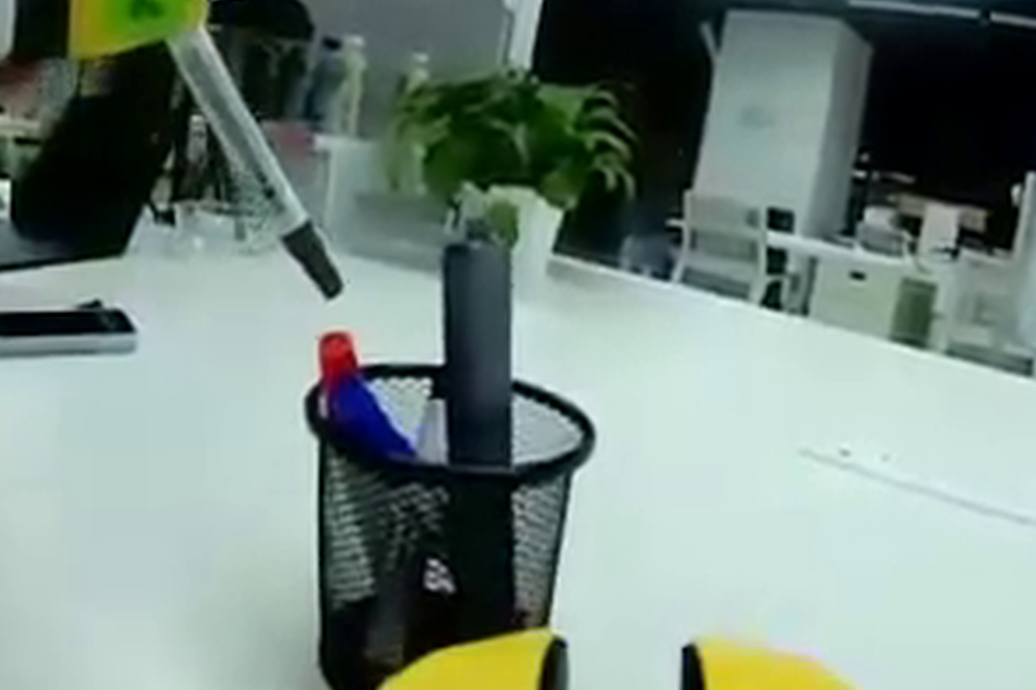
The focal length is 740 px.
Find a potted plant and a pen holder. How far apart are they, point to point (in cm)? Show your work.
Potted plant: at (509, 145), depth ≈ 94.6 cm
Pen holder: at (439, 555), depth ≈ 18.4 cm
Gap in the image plane ≈ 27.7 cm
Depth gap = 94.6 - 18.4 = 76.2 cm
Total distance = sqrt(gap in the image plane^2 + depth gap^2) = sqrt(27.7^2 + 76.2^2) = 81.1 cm
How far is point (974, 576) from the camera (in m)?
0.35
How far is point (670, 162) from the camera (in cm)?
547.3
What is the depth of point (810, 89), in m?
5.25
